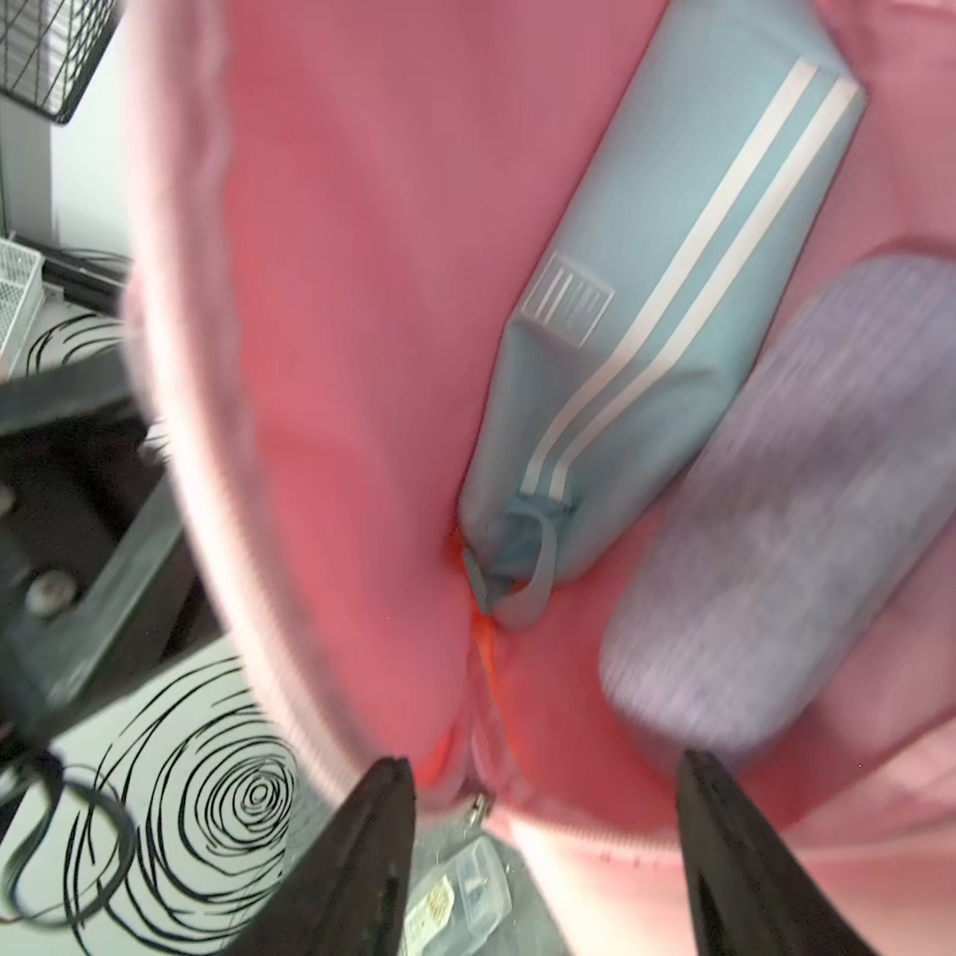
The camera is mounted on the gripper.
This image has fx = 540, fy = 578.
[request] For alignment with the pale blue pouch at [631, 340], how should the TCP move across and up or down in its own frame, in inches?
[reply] It's 1.3 inches to the right and 1.7 inches up in the gripper's frame.
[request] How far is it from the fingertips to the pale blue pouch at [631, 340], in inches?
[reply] I estimate 5.3 inches.
